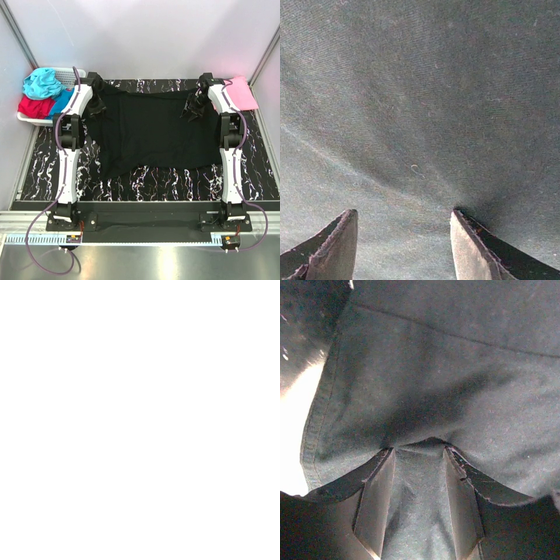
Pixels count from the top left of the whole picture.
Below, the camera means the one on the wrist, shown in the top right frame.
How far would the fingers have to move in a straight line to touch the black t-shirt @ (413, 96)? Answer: 0.059 m
